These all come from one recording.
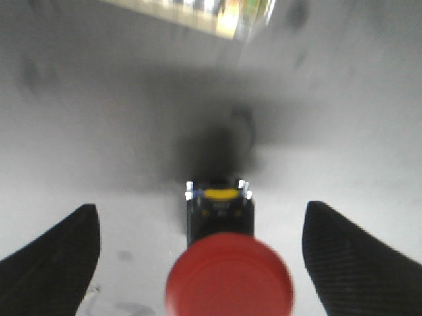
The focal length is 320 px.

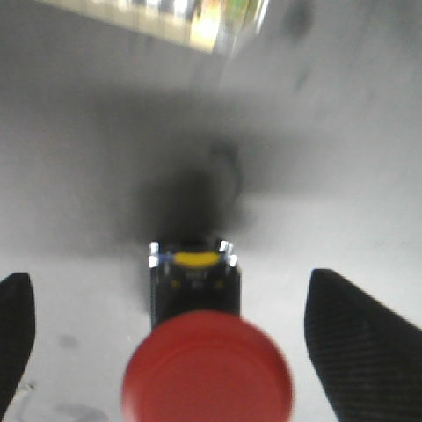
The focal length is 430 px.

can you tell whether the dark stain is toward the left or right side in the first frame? Right.
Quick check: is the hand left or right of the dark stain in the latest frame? Left.
